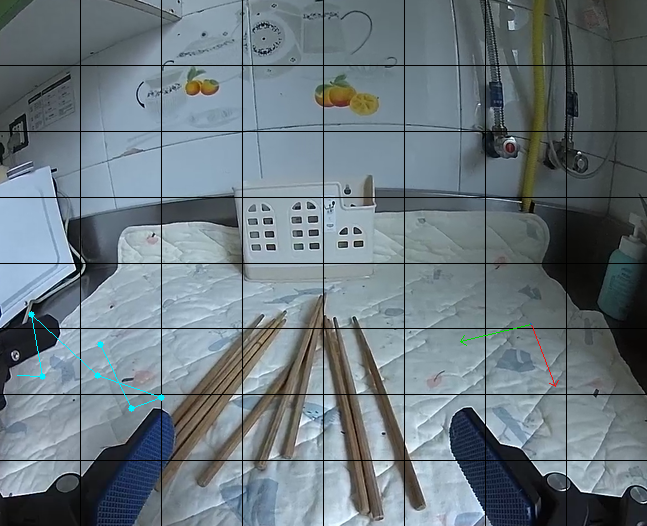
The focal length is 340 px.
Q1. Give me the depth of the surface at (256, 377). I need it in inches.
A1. About 11.9 inches

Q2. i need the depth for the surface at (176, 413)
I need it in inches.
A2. About 10.0 inches

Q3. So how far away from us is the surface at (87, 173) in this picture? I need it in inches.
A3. About 23.4 inches

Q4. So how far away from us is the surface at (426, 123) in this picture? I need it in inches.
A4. About 19.7 inches

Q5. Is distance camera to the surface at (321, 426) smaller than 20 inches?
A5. Yes

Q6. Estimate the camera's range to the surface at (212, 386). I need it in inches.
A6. About 11.3 inches

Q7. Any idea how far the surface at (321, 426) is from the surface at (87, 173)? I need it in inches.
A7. About 27.6 inches

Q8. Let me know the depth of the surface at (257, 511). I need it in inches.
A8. About 6.9 inches

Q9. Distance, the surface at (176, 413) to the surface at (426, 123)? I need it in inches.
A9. About 20.6 inches

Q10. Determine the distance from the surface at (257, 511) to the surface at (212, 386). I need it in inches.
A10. About 5.3 inches

